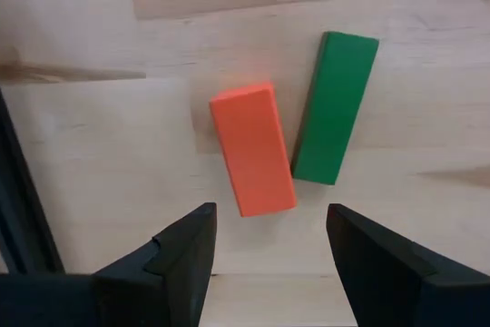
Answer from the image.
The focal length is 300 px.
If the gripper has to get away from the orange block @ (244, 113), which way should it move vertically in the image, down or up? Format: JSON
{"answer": "down"}
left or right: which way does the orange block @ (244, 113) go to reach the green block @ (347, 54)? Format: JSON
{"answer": "right"}
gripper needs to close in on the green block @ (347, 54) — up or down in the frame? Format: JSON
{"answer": "up"}
